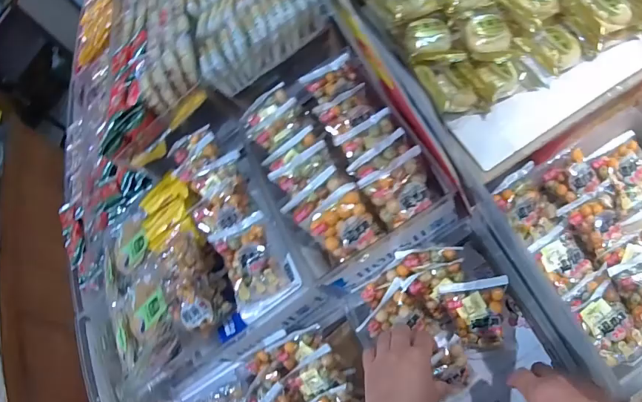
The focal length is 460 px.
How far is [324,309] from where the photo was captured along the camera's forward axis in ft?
2.02

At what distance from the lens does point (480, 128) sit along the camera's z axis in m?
0.52

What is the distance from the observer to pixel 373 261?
56.7cm

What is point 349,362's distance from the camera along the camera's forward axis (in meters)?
0.63

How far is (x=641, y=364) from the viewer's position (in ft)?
1.35

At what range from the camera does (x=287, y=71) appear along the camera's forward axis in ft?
2.18

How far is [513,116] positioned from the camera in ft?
1.66

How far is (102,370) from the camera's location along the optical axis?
2.578 feet

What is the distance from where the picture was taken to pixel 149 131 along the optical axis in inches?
26.10
